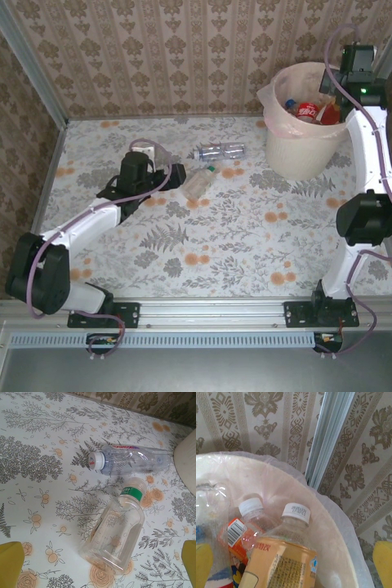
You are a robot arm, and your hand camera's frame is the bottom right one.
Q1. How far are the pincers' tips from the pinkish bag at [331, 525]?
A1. The pinkish bag at [331, 525] is 7.3 cm away.

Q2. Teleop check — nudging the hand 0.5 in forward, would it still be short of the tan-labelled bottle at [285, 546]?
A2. yes

